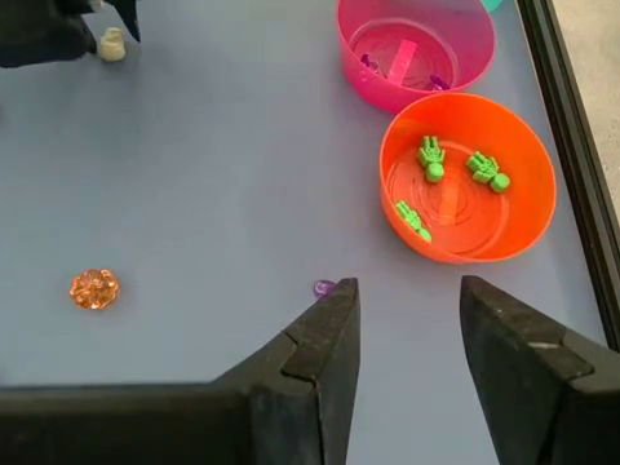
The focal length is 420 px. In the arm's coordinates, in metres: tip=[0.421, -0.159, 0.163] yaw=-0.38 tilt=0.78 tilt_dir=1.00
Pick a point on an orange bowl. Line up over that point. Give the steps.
Orange bowl: pixel (486, 225)
Going straight down, the gripper lands at: (337, 362)
Gap right in the image ~ 0.104 m
Gap up in the image ~ 0.095 m
Image right, in the arm's axes = (cos(yaw), sin(yaw)) = (cos(-0.38), sin(-0.38)) = (0.929, -0.371)
Image up, in the arm's axes = (-sin(yaw), cos(yaw)) = (0.371, 0.929)
Move = gap right * image right + gap up * image up = 0.104 * (0.929, -0.371) + 0.095 * (0.371, 0.929) = (0.132, 0.050) m
Target = tip + move = (0.421, -0.159) + (0.132, 0.050) = (0.553, -0.109) m
Length of the move = sqrt(0.132**2 + 0.050**2) = 0.141 m
Lined up to begin with (within 0.02 m)? 0.141 >= 0.02, so no
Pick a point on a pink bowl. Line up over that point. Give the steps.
Pink bowl: pixel (416, 43)
Going straight down, the gripper lands at: (337, 362)
Gap right in the image ~ 0.056 m
Gap up in the image ~ 0.252 m
Image right, in the arm's axes = (cos(yaw), sin(yaw)) = (cos(-0.38), sin(-0.38)) = (0.929, -0.371)
Image up, in the arm's axes = (-sin(yaw), cos(yaw)) = (0.371, 0.929)
Move = gap right * image right + gap up * image up = 0.056 * (0.929, -0.371) + 0.252 * (0.371, 0.929) = (0.146, 0.213) m
Target = tip + move = (0.421, -0.159) + (0.146, 0.213) = (0.567, 0.054) m
Length of the move = sqrt(0.146**2 + 0.213**2) = 0.258 m
Lined up to begin with (within 0.02 m)? 0.258 >= 0.02, so no
